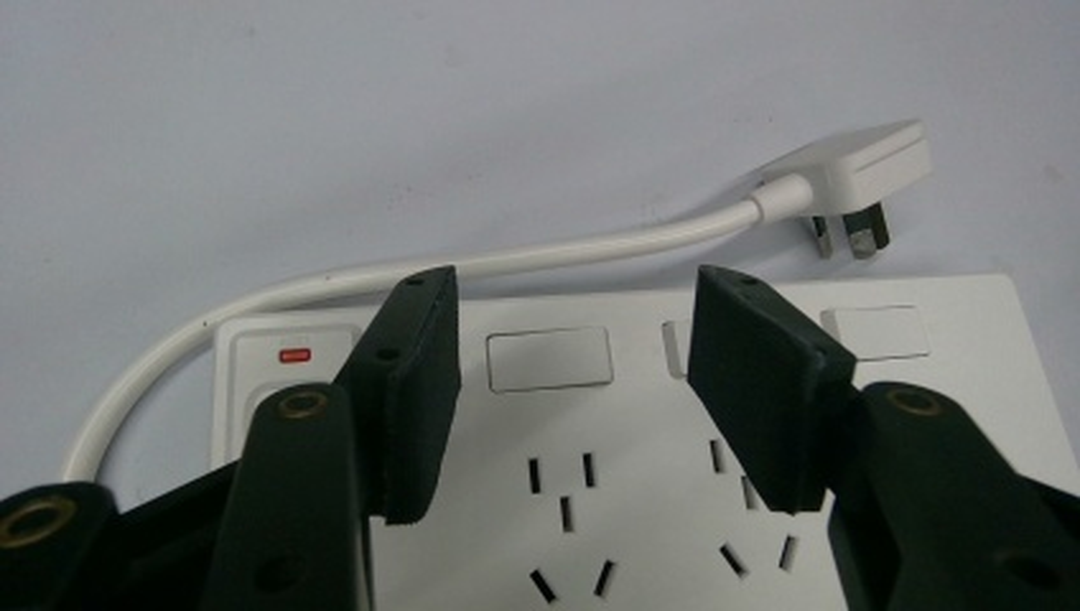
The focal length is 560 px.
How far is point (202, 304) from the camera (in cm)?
15.0
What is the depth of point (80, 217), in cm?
15.2
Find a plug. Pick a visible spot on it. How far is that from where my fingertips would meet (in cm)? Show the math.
Where the fingertips would meet: pixel (589, 315), depth ≈ 11.2 cm
Plug: pixel (859, 174), depth ≈ 14.8 cm
Ahead = object depth - fingertip depth = 14.8 - 11.2 = 3.6 cm
Right of the fingertips ≈ 7.6 cm
Down from the fingertips ≈ -3.7 cm
Distance = √(ahead² + right² + down²) = √(3.6² + 7.6² + (-3.7)²) = 9.2 cm
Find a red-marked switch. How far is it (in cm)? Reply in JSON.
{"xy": [296, 352], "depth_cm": 12.4}
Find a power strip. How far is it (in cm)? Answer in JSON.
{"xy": [918, 355], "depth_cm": 14.5}
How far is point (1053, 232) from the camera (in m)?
0.194
